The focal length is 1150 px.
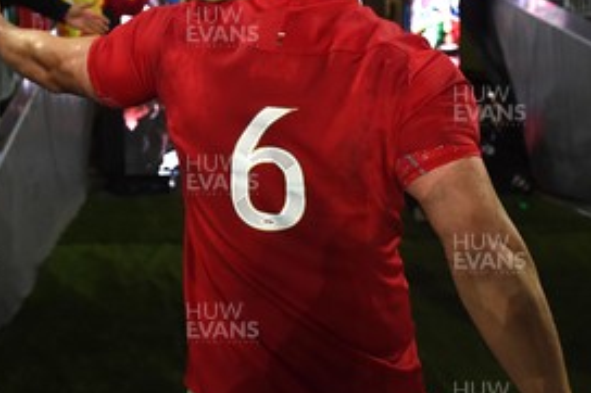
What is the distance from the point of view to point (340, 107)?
2403 millimetres

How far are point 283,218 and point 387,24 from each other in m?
0.48

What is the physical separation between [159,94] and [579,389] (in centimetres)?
471

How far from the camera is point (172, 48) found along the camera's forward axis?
2.56 metres

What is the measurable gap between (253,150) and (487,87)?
10620mm

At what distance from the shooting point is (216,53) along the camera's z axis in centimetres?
249

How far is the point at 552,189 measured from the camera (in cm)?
1203

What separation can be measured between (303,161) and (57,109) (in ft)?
25.4

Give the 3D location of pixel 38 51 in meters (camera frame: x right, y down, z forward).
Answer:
(-0.65, -0.36, 2.85)

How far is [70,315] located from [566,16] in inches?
251

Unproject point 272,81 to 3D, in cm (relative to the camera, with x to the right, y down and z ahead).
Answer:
(-5, -24, 242)

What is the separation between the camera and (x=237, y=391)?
99.0 inches

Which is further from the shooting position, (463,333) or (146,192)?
(146,192)

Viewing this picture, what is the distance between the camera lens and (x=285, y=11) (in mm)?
2476

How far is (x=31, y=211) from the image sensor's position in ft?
27.8

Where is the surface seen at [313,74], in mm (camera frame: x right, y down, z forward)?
(39, -256, 2417)

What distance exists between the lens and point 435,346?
7.41 meters

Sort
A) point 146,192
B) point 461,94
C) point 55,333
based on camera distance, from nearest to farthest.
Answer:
point 461,94 → point 55,333 → point 146,192

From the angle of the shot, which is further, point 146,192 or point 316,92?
point 146,192

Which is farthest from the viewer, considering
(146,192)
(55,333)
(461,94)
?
(146,192)

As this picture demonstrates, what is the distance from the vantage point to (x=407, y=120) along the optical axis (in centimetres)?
237

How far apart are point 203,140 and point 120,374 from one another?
14.8ft

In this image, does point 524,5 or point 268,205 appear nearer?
point 268,205
